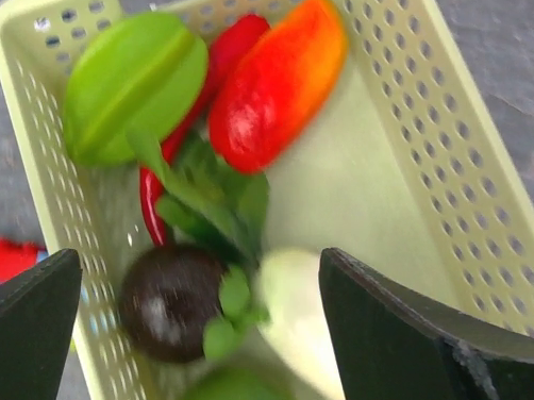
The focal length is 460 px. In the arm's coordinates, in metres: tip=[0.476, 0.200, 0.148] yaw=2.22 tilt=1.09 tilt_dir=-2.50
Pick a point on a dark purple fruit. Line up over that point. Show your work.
Dark purple fruit: pixel (173, 278)
Where the gripper would land: (199, 270)
Offset right in the picture ≈ -0.012 m
Offset up in the picture ≈ -0.003 m
Picture right, in the arm's axes = (cos(yaw), sin(yaw)) = (cos(2.22), sin(2.22)) = (-0.605, 0.797)
Picture up, in the arm's axes = (-sin(yaw), cos(yaw)) = (-0.797, -0.605)
Move = offset right × picture right + offset up × picture up = -0.012 × (-0.605, 0.797) + (-0.003) × (-0.797, -0.605) = (0.010, -0.008) m
Goal = tip + move = (0.476, 0.200) + (0.010, -0.008) = (0.486, 0.192) m
Distance to move = √(0.010² + (-0.008)²) = 0.013 m
Already lined up (within 0.02 m)? 0.013 < 0.02, so yes
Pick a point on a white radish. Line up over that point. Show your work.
White radish: pixel (286, 283)
Where the gripper would land: (199, 270)
Offset right in the picture ≈ 0.044 m
Offset up in the picture ≈ -0.006 m
Picture right, in the arm's axes = (cos(yaw), sin(yaw)) = (cos(2.22), sin(2.22)) = (-0.605, 0.797)
Picture up, in the arm's axes = (-sin(yaw), cos(yaw)) = (-0.797, -0.605)
Move = offset right × picture right + offset up × picture up = 0.044 × (-0.605, 0.797) + (-0.006) × (-0.797, -0.605) = (-0.022, 0.039) m
Goal = tip + move = (0.476, 0.200) + (-0.022, 0.039) = (0.454, 0.239) m
Distance to move = √((-0.022)² + 0.039²) = 0.045 m
Already lined up (within 0.02 m)? 0.045 ≥ 0.02, so no
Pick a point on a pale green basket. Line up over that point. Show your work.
Pale green basket: pixel (396, 181)
Where the gripper would land: (199, 270)
Offset right in the picture ≈ 0.123 m
Offset up in the picture ≈ 0.058 m
Picture right, in the arm's axes = (cos(yaw), sin(yaw)) = (cos(2.22), sin(2.22)) = (-0.605, 0.797)
Picture up, in the arm's axes = (-sin(yaw), cos(yaw)) = (-0.797, -0.605)
Move = offset right × picture right + offset up × picture up = 0.123 × (-0.605, 0.797) + 0.058 × (-0.797, -0.605) = (-0.121, 0.063) m
Goal = tip + move = (0.476, 0.200) + (-0.121, 0.063) = (0.355, 0.263) m
Distance to move = √((-0.121)² + 0.063²) = 0.136 m
Already lined up (within 0.02 m)? 0.136 ≥ 0.02, so no
